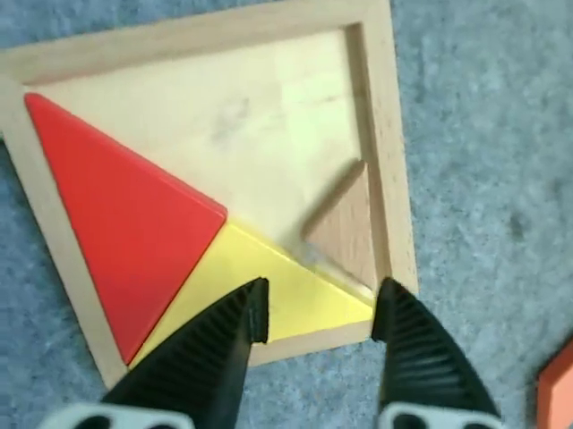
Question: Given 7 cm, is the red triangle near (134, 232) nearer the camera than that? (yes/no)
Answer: No.

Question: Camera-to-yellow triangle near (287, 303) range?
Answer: 14.4 cm, roughly.

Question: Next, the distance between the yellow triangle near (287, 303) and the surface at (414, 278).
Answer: Just about 4.7 cm.

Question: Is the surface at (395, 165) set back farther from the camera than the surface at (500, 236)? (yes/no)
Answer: No.

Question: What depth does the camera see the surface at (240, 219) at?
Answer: Estimated at 14.1 cm.

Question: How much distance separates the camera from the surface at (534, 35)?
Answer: It's roughly 13.9 cm from the lens.

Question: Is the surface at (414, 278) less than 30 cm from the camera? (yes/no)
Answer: Yes.

